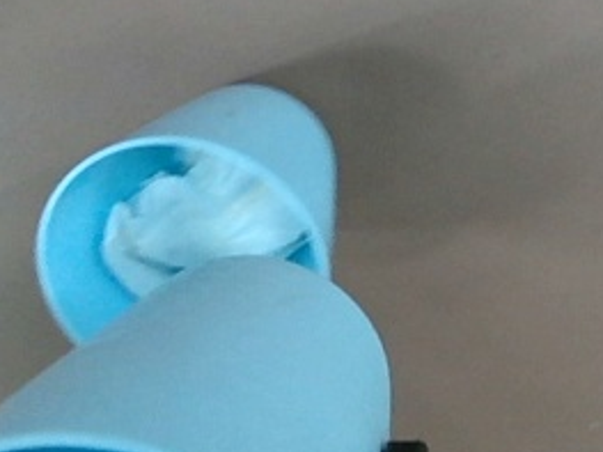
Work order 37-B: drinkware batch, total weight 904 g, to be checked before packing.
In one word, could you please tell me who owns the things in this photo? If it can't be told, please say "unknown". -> Unknown
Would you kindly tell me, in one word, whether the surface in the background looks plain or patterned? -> Plain
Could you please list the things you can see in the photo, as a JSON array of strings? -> ["light blue cup", "light blue cup", "crumpled whitish material", "small black object at the bottom edge"]
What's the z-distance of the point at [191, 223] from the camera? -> 24.9 cm
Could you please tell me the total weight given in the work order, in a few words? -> It is 904 g.
